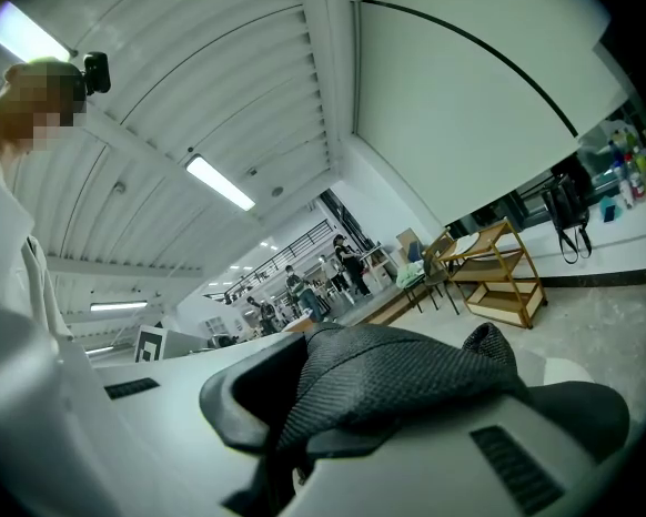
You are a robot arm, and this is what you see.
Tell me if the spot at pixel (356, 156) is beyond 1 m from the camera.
yes
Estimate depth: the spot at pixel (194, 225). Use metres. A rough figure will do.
2.2
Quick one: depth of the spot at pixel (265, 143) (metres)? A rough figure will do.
1.8
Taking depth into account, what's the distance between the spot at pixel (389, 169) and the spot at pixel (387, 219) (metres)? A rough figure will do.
0.9
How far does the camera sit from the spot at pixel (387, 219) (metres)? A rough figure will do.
2.7
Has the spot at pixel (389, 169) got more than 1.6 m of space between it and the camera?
yes
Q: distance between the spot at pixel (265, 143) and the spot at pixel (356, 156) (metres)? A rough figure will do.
1.3
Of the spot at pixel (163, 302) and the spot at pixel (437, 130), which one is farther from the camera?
spot at pixel (163, 302)
